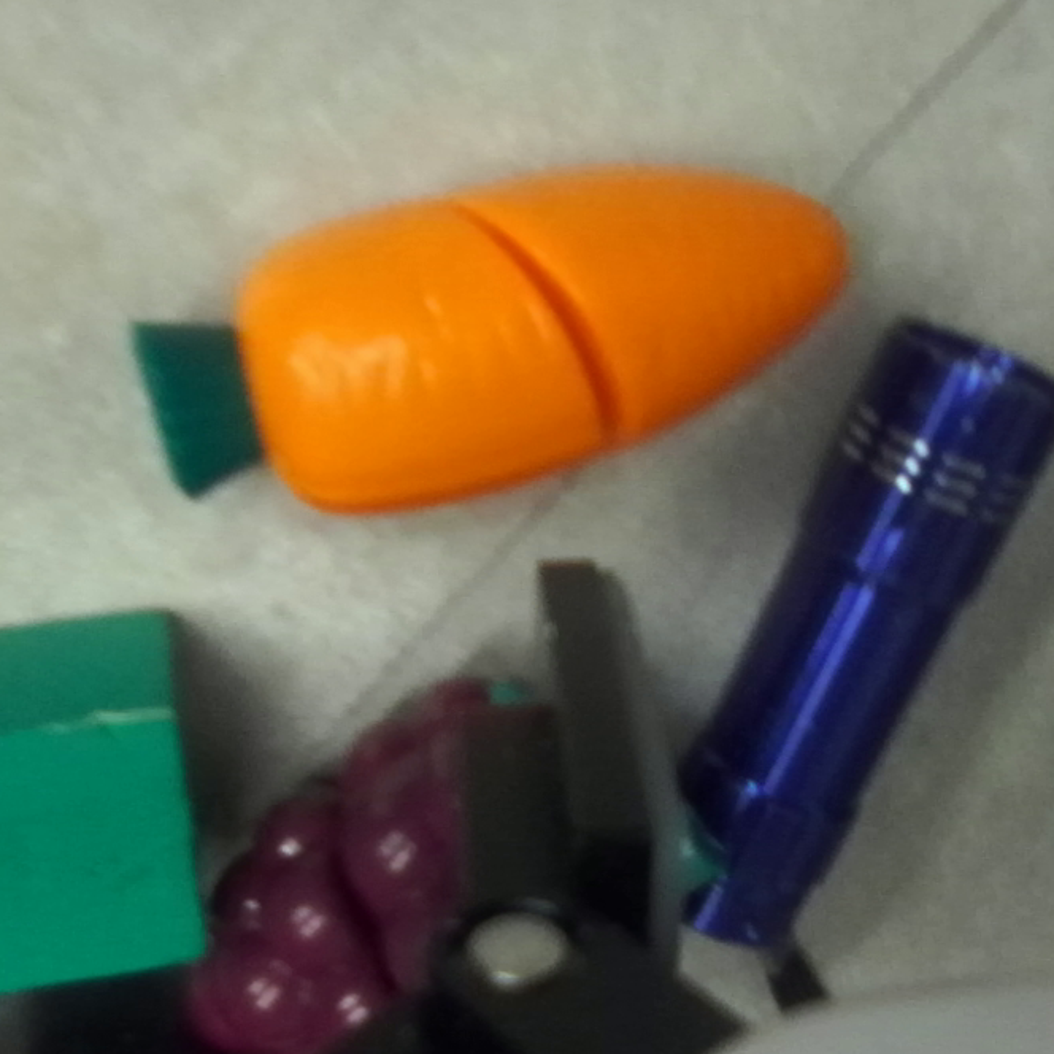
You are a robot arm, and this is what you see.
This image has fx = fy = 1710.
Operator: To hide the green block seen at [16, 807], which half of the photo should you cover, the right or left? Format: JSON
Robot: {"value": "left"}
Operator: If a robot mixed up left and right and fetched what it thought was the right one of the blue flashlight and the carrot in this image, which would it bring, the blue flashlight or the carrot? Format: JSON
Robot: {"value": "the carrot"}
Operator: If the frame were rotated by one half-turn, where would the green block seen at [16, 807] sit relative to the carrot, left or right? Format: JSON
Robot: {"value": "right"}
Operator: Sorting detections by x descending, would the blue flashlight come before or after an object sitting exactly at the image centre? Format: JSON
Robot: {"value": "before"}
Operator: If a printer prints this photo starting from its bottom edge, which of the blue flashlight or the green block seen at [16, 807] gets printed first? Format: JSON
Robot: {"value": "the green block"}
